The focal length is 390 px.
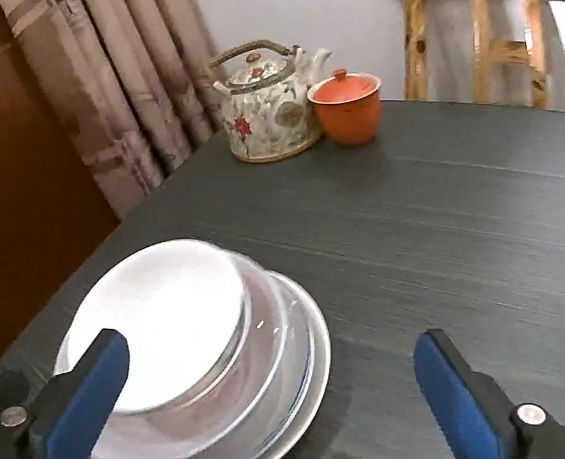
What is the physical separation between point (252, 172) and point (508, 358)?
1.187ft

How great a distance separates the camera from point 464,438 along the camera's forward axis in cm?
7.6

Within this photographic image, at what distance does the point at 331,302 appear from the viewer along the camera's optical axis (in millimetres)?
303

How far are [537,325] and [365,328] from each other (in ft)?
0.424

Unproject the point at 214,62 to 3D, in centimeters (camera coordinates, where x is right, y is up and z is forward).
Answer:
(-9.7, 24.1, 52.6)

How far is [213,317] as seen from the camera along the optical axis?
20.2 cm

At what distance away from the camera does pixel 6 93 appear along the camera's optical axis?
2.308ft

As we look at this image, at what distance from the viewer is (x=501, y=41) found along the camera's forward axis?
0.513 meters

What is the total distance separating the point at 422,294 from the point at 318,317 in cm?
8.8

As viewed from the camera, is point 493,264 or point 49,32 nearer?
point 493,264

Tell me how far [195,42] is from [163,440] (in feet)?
3.008

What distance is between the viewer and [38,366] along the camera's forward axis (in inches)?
12.84

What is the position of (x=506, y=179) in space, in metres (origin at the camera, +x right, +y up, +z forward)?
(0.227, 0.049, 0.351)

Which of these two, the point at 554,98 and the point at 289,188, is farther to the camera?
the point at 554,98

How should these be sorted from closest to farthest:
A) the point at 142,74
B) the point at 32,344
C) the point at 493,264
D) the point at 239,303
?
the point at 239,303 → the point at 493,264 → the point at 32,344 → the point at 142,74

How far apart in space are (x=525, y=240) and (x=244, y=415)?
0.266 meters

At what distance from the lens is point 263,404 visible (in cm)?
17.9

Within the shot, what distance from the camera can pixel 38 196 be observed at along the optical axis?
2.710 feet

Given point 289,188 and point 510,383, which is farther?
point 289,188

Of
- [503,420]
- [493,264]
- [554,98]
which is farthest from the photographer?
[554,98]

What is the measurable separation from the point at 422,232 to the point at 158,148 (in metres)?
0.722

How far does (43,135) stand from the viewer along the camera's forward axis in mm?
803

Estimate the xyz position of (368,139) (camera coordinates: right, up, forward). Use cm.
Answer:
(10.6, 10.9, 46.5)
